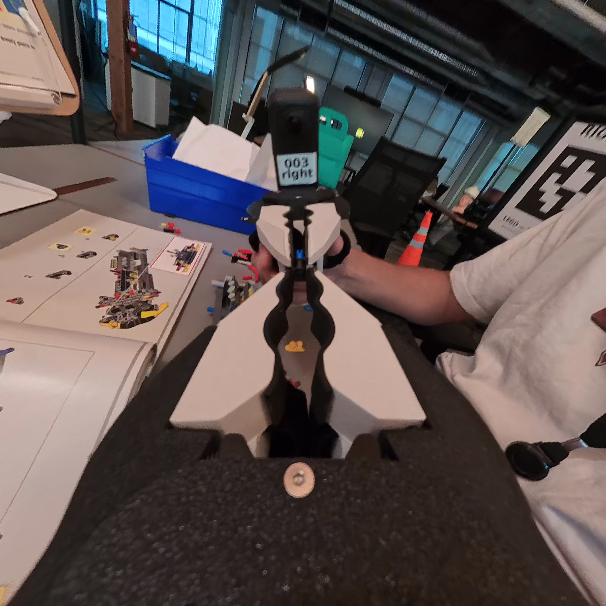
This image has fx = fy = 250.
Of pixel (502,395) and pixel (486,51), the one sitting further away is pixel (486,51).
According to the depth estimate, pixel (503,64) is 414 centimeters from the camera.
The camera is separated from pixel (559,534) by 21 centimeters.
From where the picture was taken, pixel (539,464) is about 23 centimeters away.
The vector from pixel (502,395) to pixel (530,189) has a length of 63 centimeters.
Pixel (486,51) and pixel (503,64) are 36 centimeters apart.
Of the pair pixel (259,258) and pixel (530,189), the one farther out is pixel (530,189).
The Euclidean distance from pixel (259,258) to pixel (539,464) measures 31 centimeters.
